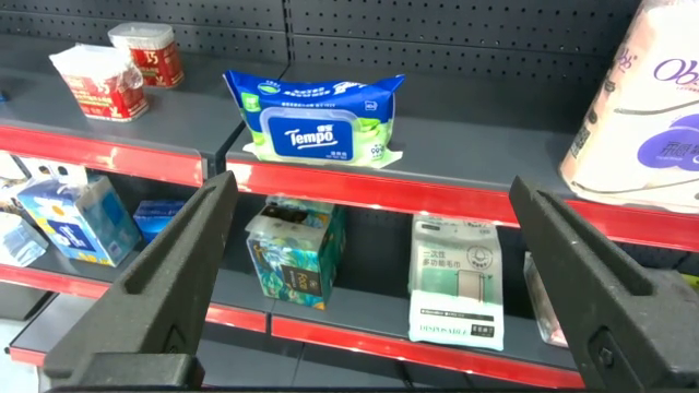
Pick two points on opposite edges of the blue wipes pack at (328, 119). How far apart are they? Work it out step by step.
Physical span: about 16.5 cm
Edges: (244, 117), (392, 121)
Span in the image = sqrt((392 - 244)^2 + (121 - 117)^2) = 148 px
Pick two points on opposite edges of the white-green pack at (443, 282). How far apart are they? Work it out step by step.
Physical span: about 17.3 cm
Edges: (410, 282), (501, 282)
Span in the image = 501 - 410 = 91 px
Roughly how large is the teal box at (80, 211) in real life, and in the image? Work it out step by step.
Physical span: about 20.0 cm
Edges: (55, 180), (120, 261)
Span in the image = sqrt((120 - 55)^2 + (261 - 180)^2) = 104 px
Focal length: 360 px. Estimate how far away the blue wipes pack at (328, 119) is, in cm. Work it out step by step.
Distance = focal length * physical span / span in the image = 360 * 16.5 / 148 = 40.1 cm
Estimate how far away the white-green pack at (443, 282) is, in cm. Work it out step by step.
Distance = focal length * physical span / span in the image = 360 * 17.3 / 91 = 68.4 cm
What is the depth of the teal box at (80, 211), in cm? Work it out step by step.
Distance = focal length * physical span / span in the image = 360 * 20.0 / 104 = 69.2 cm
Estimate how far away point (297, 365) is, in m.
1.022
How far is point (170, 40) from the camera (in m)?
0.545
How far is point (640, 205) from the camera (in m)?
0.385
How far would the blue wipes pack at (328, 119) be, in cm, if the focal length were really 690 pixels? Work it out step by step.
Distance = focal length * physical span / span in the image = 690 * 16.5 / 148 = 76.9 cm
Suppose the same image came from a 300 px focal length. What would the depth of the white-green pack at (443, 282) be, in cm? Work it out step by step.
Distance = focal length * physical span / span in the image = 300 * 17.3 / 91 = 57.0 cm
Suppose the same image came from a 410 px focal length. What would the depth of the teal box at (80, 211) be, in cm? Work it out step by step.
Distance = focal length * physical span / span in the image = 410 * 20.0 / 104 = 78.8 cm
